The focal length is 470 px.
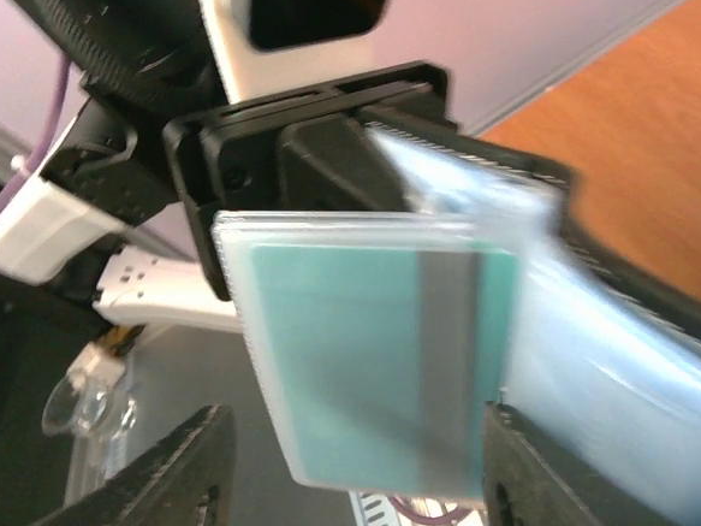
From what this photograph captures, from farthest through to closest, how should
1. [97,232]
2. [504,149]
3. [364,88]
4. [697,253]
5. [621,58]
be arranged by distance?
1. [621,58]
2. [697,253]
3. [97,232]
4. [364,88]
5. [504,149]

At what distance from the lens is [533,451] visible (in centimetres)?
7.1

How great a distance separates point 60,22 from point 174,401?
23.60 inches

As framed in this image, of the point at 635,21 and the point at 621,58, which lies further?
the point at 635,21

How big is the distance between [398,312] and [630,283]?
0.04m

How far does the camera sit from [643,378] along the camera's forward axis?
0.216 feet

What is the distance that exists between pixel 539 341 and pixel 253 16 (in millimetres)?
99

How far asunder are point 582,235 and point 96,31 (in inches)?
6.74

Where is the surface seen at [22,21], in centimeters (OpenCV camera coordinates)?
(-33.7, -24.8, 48.3)

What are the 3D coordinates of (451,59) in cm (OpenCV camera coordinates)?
(13.3, -26.7, 61.6)

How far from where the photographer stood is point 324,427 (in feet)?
0.39

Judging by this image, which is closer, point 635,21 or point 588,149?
point 588,149

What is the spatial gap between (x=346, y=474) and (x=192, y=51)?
16.0 centimetres

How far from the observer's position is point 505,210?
9.0cm

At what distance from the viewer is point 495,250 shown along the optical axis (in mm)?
84

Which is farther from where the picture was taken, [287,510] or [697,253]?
[287,510]

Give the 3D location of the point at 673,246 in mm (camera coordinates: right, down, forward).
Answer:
(290, -15, 416)

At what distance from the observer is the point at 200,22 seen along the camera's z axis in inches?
6.93

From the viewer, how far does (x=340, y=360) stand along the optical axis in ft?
0.35

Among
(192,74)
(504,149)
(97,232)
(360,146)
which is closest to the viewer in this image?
(504,149)

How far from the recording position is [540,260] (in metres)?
0.08

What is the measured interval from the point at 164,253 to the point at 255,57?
62.2 centimetres

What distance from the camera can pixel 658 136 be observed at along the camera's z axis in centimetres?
48.0
